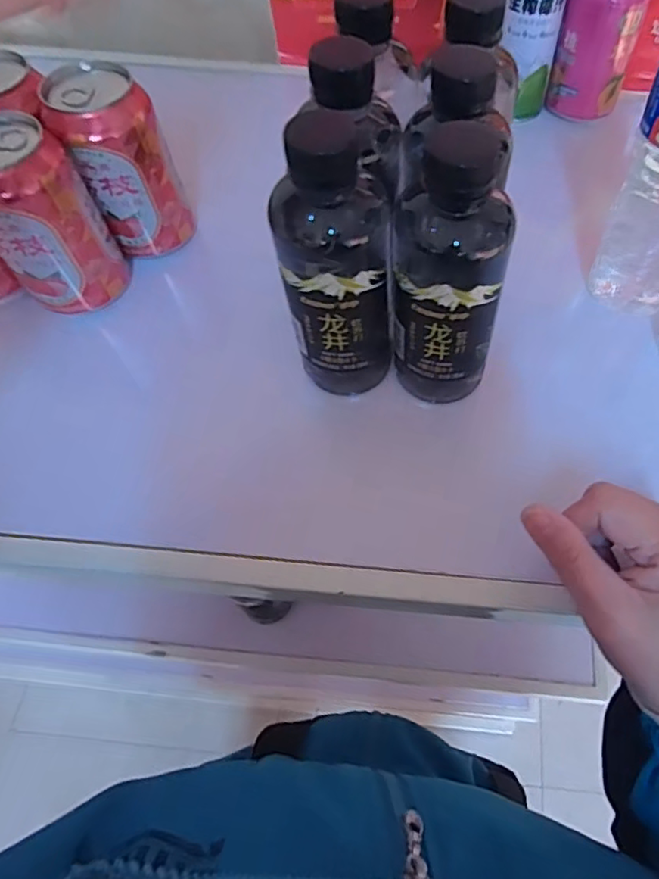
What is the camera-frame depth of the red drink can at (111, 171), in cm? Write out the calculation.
Edges: (65, 64), (179, 249)
True span across the line of sight: about 14.6 cm
Span in pixels = sqrt((179 - 65)^2 + (249 - 64)^2) = 217 px
Focal length: about 580 px
Depth = focal length * true span / span in pixels = 580 * 14.6 / 217 = 39.0 cm
